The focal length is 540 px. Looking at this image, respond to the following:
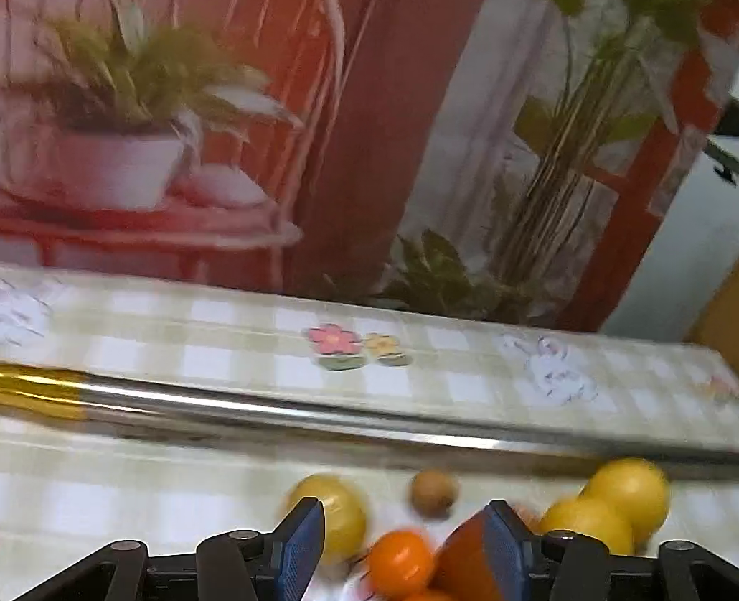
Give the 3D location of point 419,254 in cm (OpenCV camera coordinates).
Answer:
(6.0, -5.7, 65.7)

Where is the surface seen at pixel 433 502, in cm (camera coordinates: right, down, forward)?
(3.6, 11.5, 29.0)

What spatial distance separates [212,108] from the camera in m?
0.49

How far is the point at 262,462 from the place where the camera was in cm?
30.0

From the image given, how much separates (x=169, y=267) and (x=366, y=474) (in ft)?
1.27

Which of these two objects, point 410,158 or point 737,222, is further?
point 737,222

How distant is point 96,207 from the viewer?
522 millimetres

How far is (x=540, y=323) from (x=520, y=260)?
0.406ft

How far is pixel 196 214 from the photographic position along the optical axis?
22.04 inches

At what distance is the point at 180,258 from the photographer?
1.926 feet

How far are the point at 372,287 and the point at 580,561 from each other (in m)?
0.60

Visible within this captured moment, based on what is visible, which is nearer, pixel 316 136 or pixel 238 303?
pixel 238 303

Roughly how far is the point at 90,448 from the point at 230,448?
85 mm

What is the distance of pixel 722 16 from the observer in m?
0.50

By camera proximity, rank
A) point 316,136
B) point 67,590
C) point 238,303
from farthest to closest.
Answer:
point 316,136, point 238,303, point 67,590

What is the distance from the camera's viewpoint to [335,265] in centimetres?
64.4

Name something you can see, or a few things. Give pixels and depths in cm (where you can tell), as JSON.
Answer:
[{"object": "yellow fruit", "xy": [336, 519]}, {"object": "small brown fruit", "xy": [433, 491], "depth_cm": 29.1}, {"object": "larger orange fruit", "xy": [472, 577], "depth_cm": 23.1}]

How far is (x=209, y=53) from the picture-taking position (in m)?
0.46
